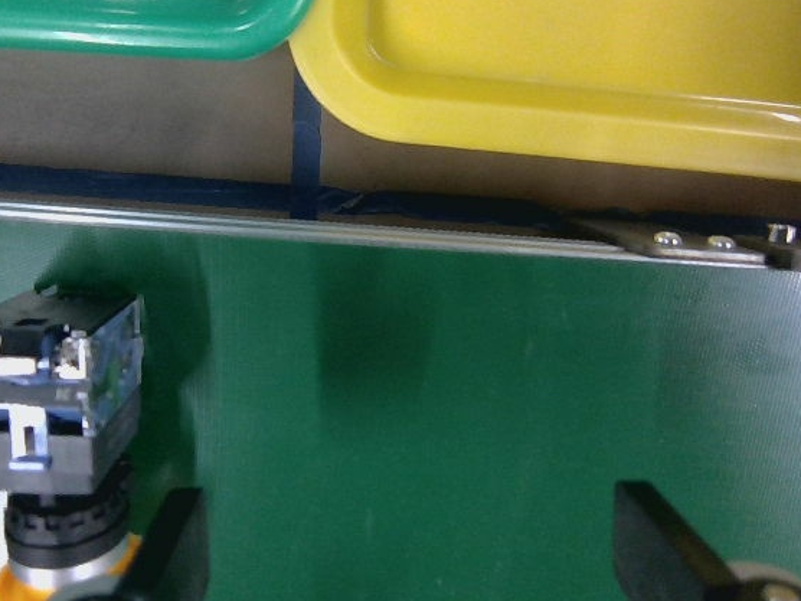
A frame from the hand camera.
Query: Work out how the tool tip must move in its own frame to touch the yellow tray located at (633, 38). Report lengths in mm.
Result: Approximately 81 mm right, 124 mm up and 80 mm forward.
